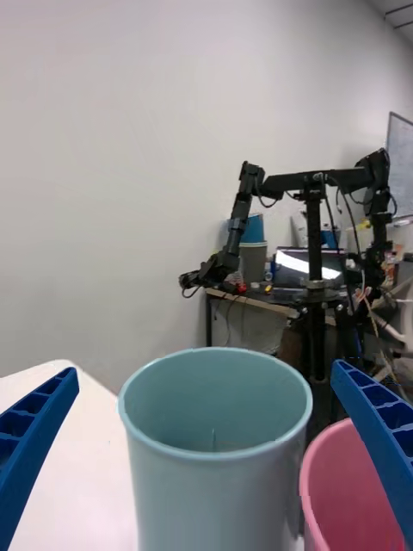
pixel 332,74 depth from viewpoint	2.570 m.
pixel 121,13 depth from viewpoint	1.377 m.
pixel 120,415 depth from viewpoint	0.263 m.
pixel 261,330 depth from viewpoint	2.385 m.
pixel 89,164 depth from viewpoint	1.370 m.
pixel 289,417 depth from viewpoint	0.313 m.
